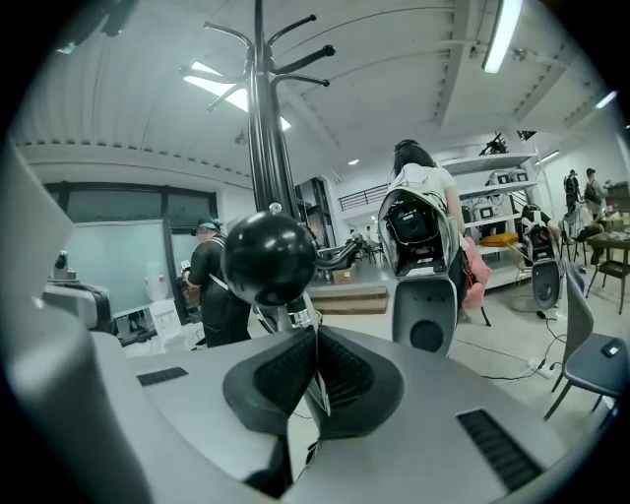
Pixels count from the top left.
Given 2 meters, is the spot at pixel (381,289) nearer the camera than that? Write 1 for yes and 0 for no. 0
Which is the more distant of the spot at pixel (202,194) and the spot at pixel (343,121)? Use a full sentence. When the spot at pixel (202,194) and the spot at pixel (343,121) are compared by camera distance, the farther is the spot at pixel (202,194).
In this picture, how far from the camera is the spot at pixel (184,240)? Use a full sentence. The photo places the spot at pixel (184,240) at a depth of 1.94 meters.
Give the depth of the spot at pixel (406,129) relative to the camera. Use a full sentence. The photo places the spot at pixel (406,129) at a depth of 1.95 meters.
